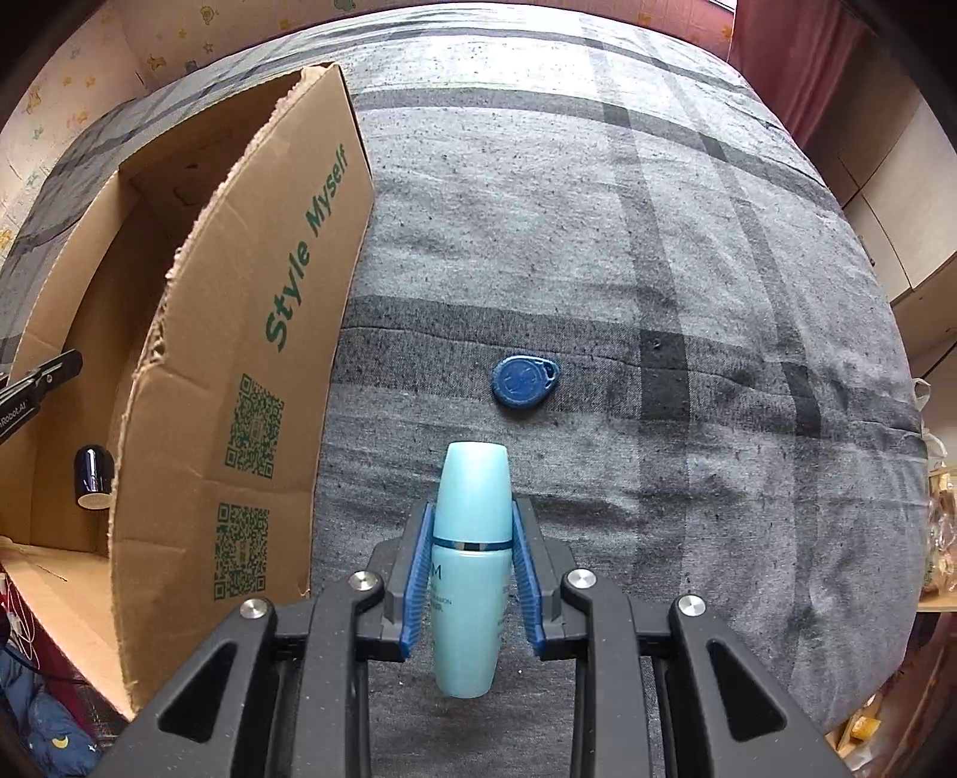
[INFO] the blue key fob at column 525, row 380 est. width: 3 cm
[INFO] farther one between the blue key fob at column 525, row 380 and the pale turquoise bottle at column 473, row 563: the blue key fob
